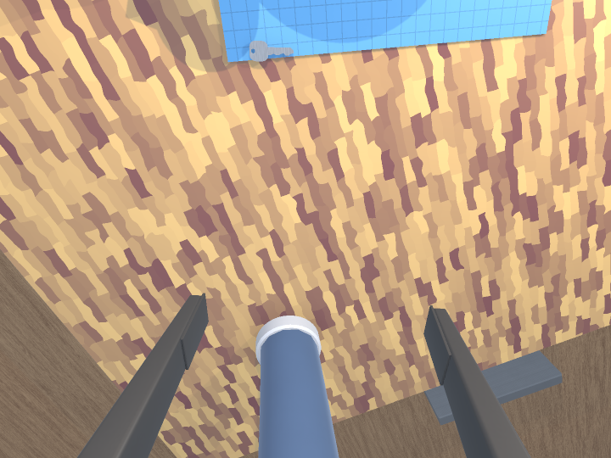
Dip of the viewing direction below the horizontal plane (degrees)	65
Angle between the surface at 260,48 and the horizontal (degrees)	0
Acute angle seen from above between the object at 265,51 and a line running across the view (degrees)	1
